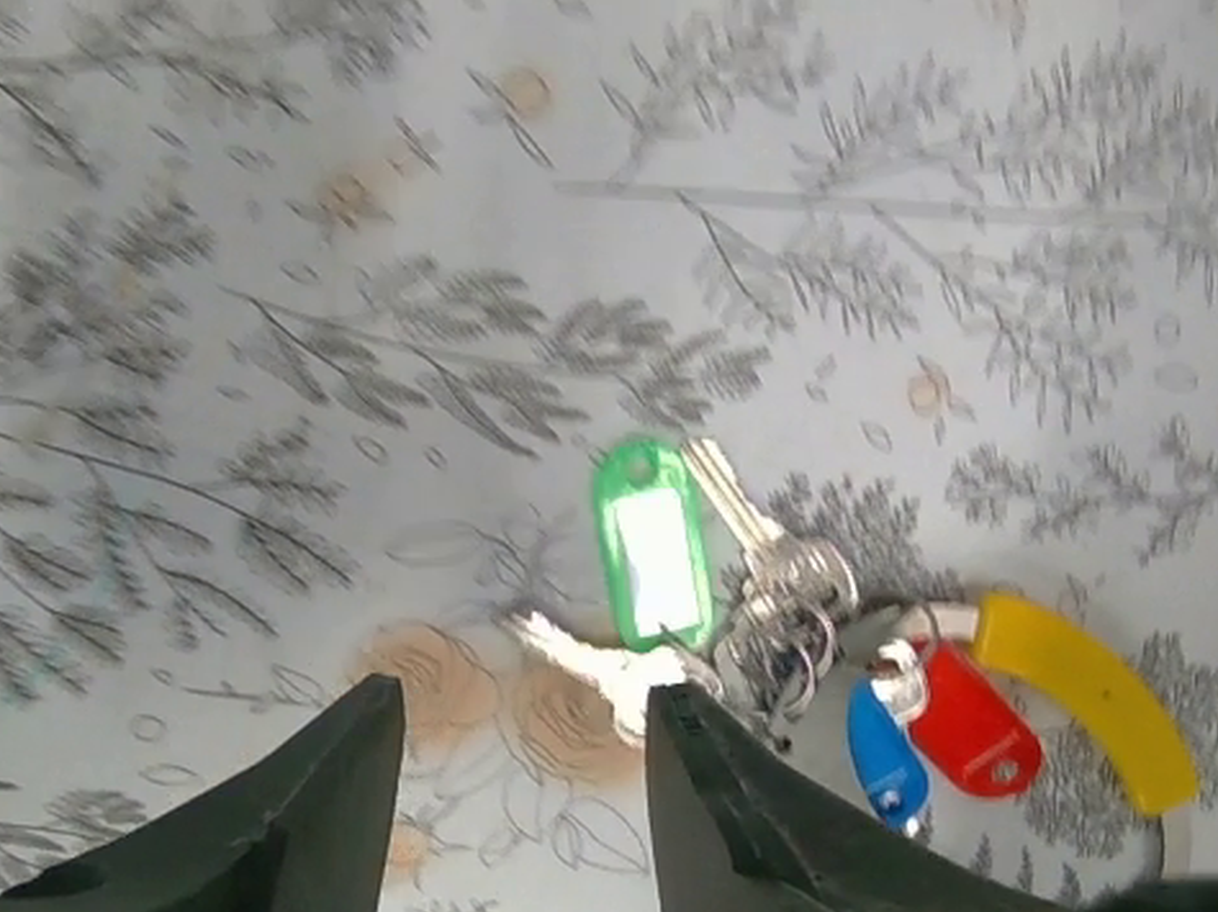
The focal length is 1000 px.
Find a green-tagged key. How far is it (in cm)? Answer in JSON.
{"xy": [646, 545], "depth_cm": 21.7}
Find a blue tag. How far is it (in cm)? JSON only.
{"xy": [885, 759], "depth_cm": 23.1}
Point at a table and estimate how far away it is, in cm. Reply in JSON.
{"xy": [104, 340], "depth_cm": 19.3}
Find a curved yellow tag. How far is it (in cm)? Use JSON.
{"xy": [1090, 700], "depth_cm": 23.5}
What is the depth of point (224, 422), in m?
0.200
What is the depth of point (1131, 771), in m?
0.242
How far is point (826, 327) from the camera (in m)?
0.216
